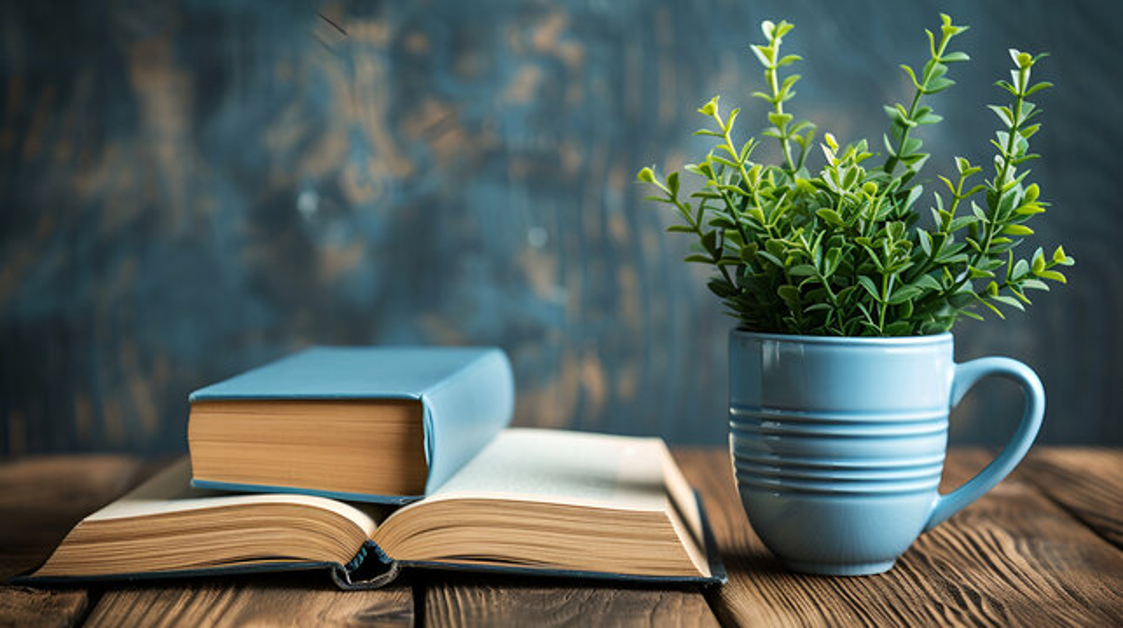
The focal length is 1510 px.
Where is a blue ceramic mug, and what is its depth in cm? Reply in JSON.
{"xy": [853, 443], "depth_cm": 58.9}
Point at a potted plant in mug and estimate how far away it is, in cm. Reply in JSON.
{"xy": [858, 309], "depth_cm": 60.2}
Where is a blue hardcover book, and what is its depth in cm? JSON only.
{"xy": [439, 529], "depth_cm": 59.5}
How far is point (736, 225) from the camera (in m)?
0.608
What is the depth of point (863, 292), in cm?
59.2
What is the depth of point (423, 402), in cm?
60.4
